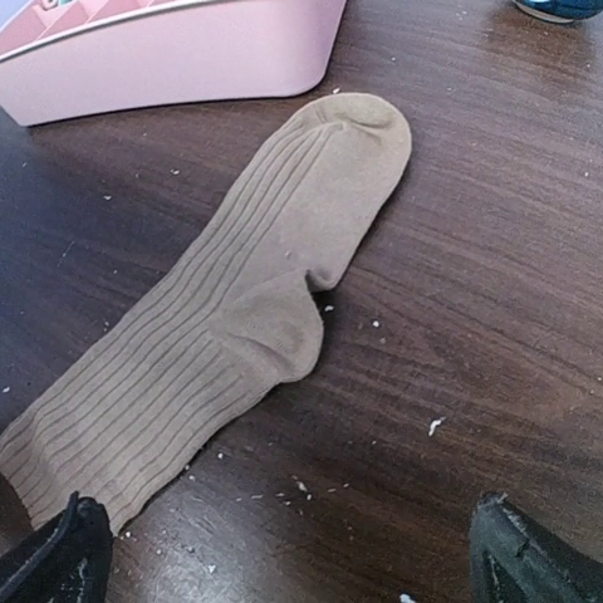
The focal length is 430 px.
[request] Is the gripper going to be short of the tan-brown sock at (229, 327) even after moving 30 centimeters in the direction it points?
[reply] Nope.
[request] How far laterally do the gripper fingers have to travel to be aligned with the tan-brown sock (cm)? Number only. Count left as positive.
[reply] +2.5
[request] Advance the TCP 9.9 centimeters along its approach direction: would it remain short of the pink tray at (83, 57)?
[reply] Yep.
